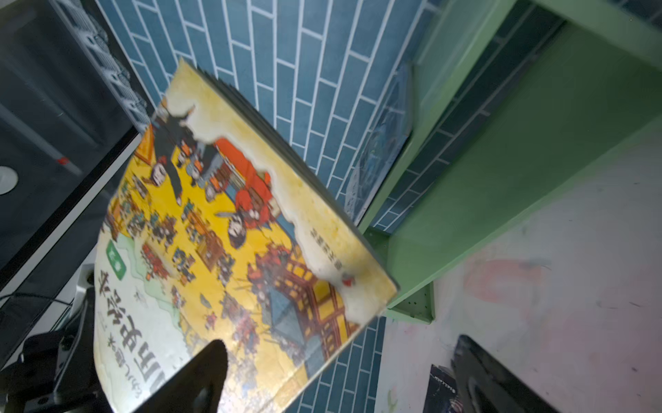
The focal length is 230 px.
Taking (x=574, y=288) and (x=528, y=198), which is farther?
(x=574, y=288)

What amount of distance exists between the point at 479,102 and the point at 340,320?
43.7 centimetres

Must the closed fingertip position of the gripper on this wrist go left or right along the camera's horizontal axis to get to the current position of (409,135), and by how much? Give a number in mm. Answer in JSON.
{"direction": "right", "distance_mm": 75}

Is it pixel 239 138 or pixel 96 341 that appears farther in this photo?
pixel 96 341

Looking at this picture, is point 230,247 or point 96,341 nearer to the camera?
point 230,247

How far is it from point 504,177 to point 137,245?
39.3 centimetres

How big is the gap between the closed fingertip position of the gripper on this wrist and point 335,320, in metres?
0.009

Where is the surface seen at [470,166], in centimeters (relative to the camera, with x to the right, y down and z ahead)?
(22.3, -7.4, 38.2)

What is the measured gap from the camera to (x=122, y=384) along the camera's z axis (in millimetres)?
174

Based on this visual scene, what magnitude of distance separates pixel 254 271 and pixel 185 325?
0.223ft

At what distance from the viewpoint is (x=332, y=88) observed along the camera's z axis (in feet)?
1.458

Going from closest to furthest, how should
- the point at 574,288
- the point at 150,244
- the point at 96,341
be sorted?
1. the point at 150,244
2. the point at 96,341
3. the point at 574,288

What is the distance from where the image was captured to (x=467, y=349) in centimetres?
8.4

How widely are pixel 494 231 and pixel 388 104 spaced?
8.96 inches

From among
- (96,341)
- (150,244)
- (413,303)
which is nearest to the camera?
(150,244)

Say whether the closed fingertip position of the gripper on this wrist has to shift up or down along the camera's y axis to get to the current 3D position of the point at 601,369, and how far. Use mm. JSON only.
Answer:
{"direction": "down", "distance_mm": 107}

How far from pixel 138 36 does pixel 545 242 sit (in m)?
0.797

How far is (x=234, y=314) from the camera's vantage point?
0.127 meters

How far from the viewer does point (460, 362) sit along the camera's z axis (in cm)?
8.8

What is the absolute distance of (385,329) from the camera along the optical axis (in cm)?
78.3

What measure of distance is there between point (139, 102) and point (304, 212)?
29.57 inches

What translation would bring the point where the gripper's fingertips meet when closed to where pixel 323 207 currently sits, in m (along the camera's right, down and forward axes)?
(-0.005, -0.053, 0.007)

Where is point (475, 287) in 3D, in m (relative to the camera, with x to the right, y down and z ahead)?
(0.279, 0.135, 0.460)

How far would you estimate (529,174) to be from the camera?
0.874ft

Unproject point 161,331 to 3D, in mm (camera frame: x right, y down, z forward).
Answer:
(-116, 73, 155)

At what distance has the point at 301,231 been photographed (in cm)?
10.8

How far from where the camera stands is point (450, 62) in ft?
0.634
